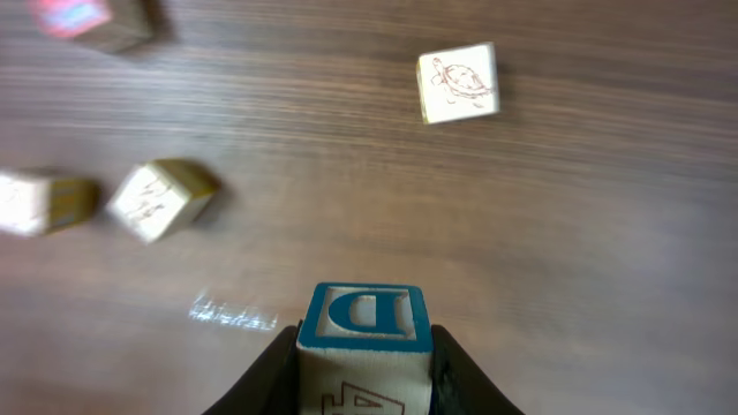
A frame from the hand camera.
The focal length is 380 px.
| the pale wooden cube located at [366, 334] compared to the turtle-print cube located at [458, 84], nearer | the pale wooden cube |
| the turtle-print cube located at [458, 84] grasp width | 3.6 cm |
